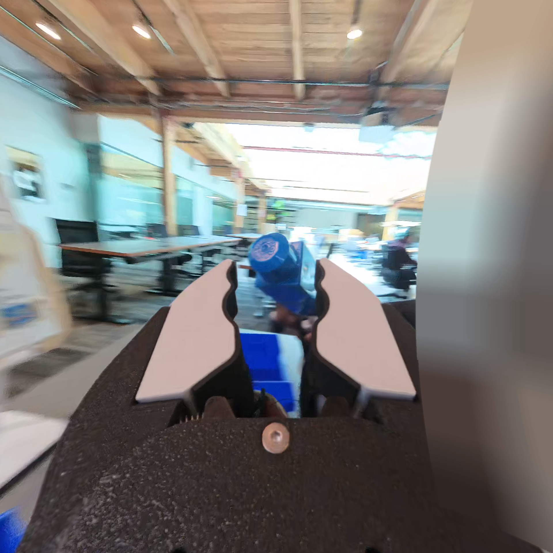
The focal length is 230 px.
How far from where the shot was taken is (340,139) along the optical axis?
4.855 meters

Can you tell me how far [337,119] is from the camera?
3849mm

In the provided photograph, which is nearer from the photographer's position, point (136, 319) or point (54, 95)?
point (136, 319)

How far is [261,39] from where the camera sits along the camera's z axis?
117.05 inches

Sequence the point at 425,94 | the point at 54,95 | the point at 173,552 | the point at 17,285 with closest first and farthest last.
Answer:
the point at 173,552
the point at 17,285
the point at 425,94
the point at 54,95

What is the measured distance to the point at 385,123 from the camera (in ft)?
10.624

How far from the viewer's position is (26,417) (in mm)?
438

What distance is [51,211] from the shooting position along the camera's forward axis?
4272 millimetres

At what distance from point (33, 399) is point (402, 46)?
408.5cm

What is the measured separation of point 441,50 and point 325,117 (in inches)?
62.64

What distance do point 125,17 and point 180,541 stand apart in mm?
4660

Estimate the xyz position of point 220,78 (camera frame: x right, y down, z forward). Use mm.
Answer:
(-786, -2759, 3238)

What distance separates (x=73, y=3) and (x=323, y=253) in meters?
4.514

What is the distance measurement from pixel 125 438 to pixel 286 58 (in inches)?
175.46

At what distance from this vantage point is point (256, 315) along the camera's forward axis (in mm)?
2872

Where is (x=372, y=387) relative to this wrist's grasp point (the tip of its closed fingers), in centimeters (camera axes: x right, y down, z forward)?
(2.6, 3.9, -8.1)

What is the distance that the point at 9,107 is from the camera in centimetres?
352.5

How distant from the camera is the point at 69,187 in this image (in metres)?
4.528

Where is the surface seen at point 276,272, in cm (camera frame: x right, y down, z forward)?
(0.0, -0.2, 13.3)

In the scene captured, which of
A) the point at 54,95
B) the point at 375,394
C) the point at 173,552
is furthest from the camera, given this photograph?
the point at 54,95

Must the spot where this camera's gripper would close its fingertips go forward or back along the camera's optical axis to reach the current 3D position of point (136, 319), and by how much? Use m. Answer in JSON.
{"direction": "forward", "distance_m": 2.392}

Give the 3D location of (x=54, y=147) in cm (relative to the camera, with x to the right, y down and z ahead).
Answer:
(-400.0, -233.7, 418.7)

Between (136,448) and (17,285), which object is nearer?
(136,448)

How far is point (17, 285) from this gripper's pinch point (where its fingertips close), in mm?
496

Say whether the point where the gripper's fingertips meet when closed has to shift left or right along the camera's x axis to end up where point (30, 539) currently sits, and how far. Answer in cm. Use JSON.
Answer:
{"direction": "left", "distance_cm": 4.3}

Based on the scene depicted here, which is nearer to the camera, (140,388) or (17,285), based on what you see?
(140,388)

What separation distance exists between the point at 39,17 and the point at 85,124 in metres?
1.667
